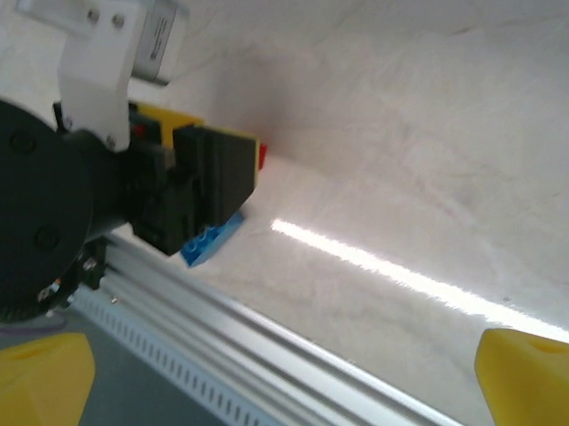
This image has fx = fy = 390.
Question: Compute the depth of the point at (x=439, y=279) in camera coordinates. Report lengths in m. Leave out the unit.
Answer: 0.250

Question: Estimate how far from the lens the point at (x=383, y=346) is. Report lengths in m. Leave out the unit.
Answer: 0.278

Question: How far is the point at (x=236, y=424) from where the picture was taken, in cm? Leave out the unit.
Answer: 37.2

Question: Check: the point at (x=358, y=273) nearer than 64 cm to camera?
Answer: yes

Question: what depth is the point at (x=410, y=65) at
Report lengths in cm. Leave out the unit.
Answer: 23.7

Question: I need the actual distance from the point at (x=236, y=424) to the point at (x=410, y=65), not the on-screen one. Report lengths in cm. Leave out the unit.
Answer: 34.7

